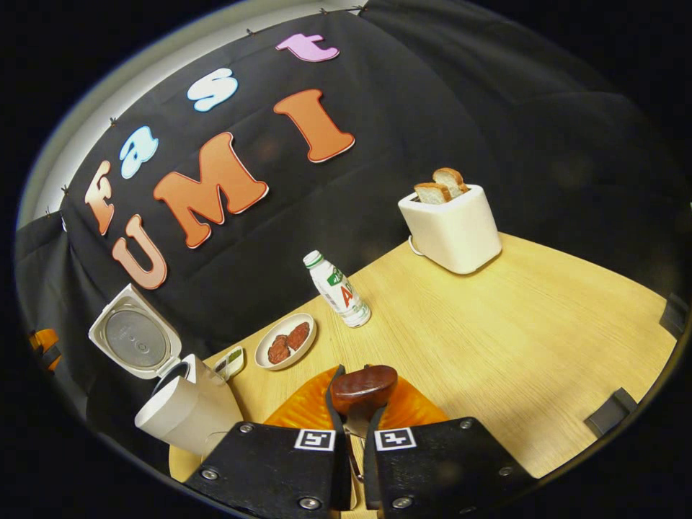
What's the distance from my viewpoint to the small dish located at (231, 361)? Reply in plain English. The small dish located at (231, 361) has a depth from the camera of 22.4 inches.
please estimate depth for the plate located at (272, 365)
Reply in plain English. The z-distance from the camera to the plate located at (272, 365) is 16.7 inches.
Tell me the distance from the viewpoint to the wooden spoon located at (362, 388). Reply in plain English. The estimated depth of the wooden spoon located at (362, 388) from the camera is 3.5 inches.
